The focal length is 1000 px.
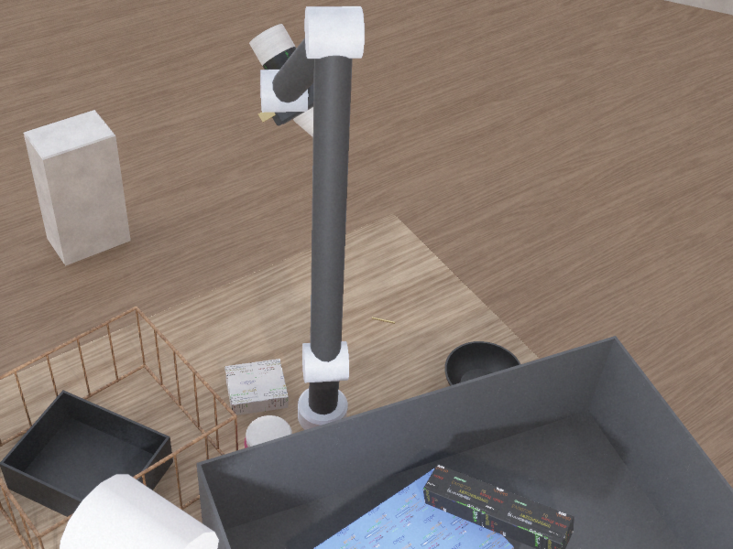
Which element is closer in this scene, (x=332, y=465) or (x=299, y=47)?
(x=299, y=47)

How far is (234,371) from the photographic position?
1.485 meters

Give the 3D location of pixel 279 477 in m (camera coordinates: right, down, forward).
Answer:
(-0.112, 0.262, 1.291)

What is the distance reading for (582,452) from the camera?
145.3cm

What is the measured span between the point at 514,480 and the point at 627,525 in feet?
0.535

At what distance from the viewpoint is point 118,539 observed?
903 millimetres

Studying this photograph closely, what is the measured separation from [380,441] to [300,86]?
47.5 centimetres

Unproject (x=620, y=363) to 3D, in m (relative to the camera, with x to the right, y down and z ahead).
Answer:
(0.353, 0.124, 1.389)

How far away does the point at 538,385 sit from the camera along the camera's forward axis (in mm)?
1394

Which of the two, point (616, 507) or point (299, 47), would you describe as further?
point (616, 507)

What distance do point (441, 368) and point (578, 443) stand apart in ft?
0.775

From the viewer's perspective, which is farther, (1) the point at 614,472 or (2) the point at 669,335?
(2) the point at 669,335

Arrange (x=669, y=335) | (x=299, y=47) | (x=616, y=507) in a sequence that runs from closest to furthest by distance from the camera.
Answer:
1. (x=299, y=47)
2. (x=616, y=507)
3. (x=669, y=335)

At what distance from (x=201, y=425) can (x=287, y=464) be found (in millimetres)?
219

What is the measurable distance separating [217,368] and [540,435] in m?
0.493

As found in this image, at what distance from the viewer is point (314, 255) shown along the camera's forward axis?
4.125 feet

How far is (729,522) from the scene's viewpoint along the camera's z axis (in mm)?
1241

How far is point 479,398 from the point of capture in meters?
1.354

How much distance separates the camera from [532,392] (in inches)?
55.19

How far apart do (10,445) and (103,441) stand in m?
0.127

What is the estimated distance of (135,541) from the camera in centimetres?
90.0

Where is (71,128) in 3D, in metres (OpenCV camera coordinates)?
(-0.786, -0.390, 2.669)

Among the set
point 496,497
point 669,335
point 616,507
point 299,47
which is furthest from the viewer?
point 669,335
